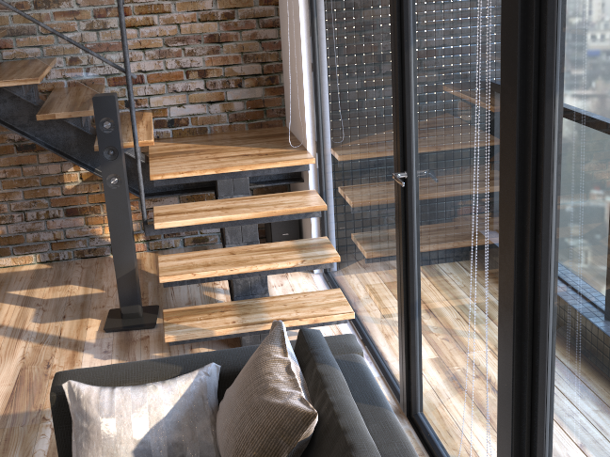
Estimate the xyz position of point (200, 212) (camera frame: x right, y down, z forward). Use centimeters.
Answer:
(-54, -8, 427)

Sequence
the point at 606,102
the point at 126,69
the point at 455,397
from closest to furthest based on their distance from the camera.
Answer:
the point at 606,102, the point at 455,397, the point at 126,69

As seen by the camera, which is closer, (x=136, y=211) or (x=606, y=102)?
(x=606, y=102)

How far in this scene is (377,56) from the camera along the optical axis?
3.26m

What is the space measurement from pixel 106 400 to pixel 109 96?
1.92 metres

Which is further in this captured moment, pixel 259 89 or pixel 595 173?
pixel 259 89

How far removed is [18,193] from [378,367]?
2.64m

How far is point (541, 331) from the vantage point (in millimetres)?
2090

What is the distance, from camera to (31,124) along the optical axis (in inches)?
179

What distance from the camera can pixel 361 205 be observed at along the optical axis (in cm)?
382

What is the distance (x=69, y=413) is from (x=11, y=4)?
2203 mm

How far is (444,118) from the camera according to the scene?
263cm

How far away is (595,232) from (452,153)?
2.80 ft

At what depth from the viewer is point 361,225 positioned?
12.7ft

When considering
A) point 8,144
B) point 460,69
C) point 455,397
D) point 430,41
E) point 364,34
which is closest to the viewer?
point 460,69

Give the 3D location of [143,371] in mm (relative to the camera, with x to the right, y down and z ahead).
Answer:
(-507, 450, 2627)

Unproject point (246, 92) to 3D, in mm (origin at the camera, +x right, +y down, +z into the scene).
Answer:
(-369, -853, 5190)

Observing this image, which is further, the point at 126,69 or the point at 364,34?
the point at 126,69

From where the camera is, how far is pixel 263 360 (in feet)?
7.89

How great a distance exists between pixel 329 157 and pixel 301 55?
58cm

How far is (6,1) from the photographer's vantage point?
12.7 ft

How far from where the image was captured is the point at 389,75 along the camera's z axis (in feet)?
10.2

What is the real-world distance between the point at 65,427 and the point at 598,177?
5.69ft
